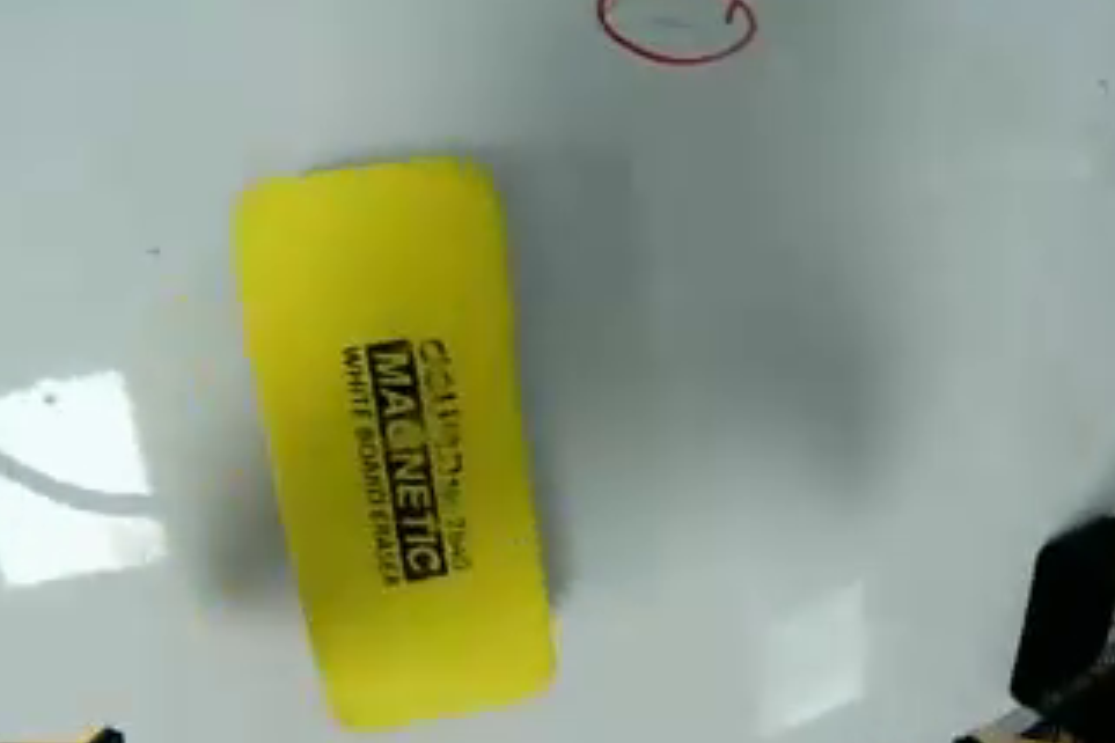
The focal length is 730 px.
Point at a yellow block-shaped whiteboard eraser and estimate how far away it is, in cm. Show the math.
Position in the image: (369, 272)
Edges: (273, 461), (521, 426)
Size in the image = √((521 - 273)² + (461 - 426)²) = 250 px
Actual size ≈ 4.6 cm
Distance = focal length × actual size / size in the image = 730 × 4.6 / 250 = 13.4 cm
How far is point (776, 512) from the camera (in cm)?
19.0
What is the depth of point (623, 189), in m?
0.162
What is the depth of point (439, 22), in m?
0.143
